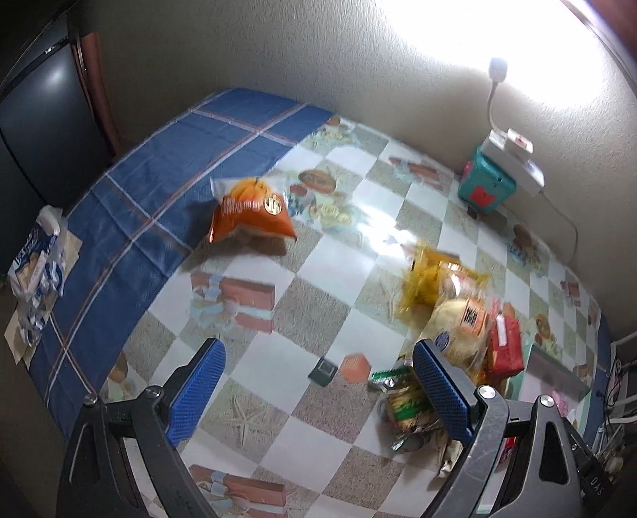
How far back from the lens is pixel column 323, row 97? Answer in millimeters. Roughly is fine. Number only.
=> 390
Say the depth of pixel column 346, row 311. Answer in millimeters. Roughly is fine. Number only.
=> 246
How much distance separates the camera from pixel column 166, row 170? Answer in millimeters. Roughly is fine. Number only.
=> 301
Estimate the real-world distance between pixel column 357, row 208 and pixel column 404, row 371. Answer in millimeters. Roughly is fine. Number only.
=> 203
